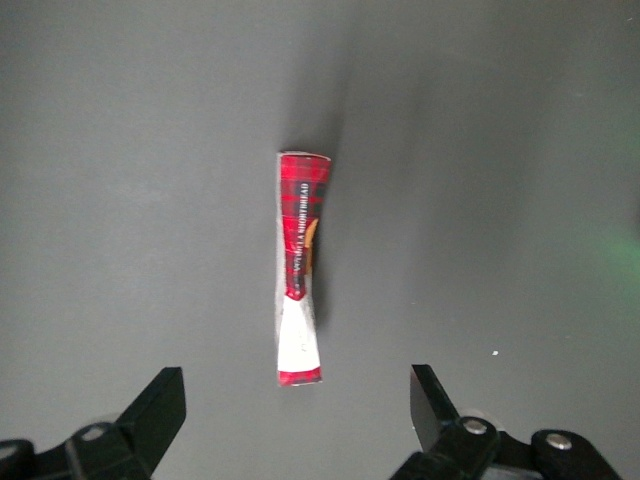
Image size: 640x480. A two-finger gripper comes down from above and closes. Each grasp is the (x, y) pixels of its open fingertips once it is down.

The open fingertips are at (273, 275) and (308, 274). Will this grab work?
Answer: Yes

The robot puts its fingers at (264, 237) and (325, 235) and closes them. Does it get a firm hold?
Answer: Yes

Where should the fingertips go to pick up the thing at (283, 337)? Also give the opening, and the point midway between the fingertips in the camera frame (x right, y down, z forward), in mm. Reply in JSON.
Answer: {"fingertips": [[268, 271], [313, 270]], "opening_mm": 40, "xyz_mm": [-29, 23, 351]}

